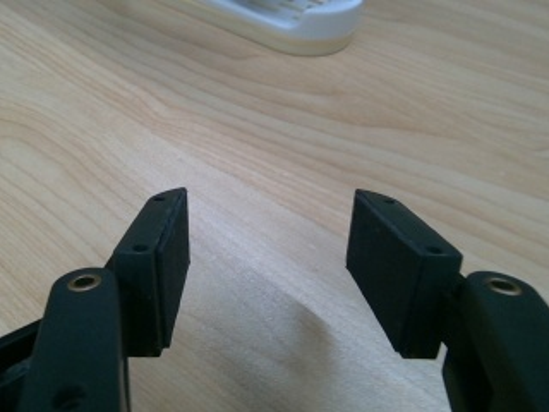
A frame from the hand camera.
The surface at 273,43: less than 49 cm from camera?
Yes.
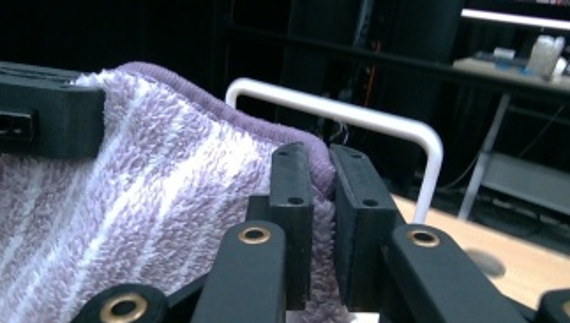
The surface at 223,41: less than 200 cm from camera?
Yes.
